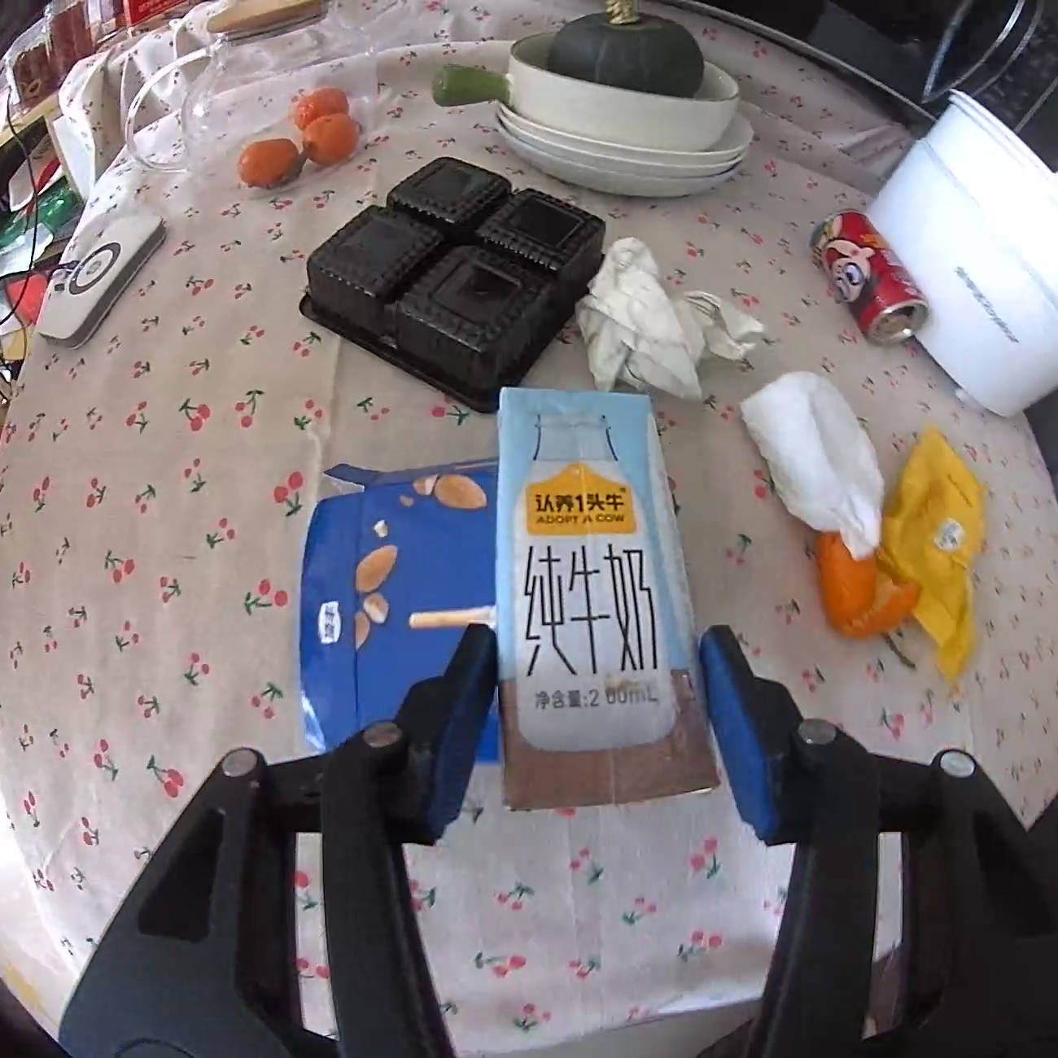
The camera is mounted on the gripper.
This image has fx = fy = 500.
Where in the image can you see the cherry-print tablecloth?
(x=171, y=456)
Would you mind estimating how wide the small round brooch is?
This photo doesn't show any small round brooch.
Point to the flattened blue snack box, then give the depth in centimeters.
(x=382, y=586), 14.6 cm
Could a parallel gripper set to 6.9 cm close around the milk carton?
yes
